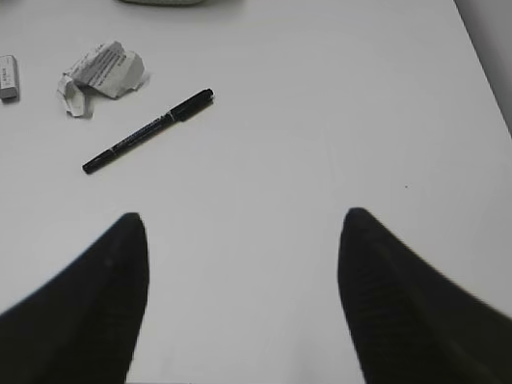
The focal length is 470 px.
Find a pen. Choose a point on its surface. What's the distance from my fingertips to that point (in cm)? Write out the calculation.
Where the fingertips would meet: at (246, 248), depth ≈ 12.1 cm
Pen: at (148, 131), depth ≈ 42.2 cm
Ahead = object depth - fingertip depth = 42.2 - 12.1 = 30.1 cm
Right of the fingertips ≈ -9.0 cm
Down from the fingertips ≈ -4.1 cm
Straight-line distance = √(ahead² + right² + down²) = √(30.1² + (-9.0)² + (-4.1)²) = 31.7 cm
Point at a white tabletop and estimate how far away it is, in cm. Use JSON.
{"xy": [346, 109], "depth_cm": 45.9}
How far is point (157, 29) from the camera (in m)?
0.517
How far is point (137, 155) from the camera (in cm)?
41.2
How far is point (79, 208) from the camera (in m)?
0.378
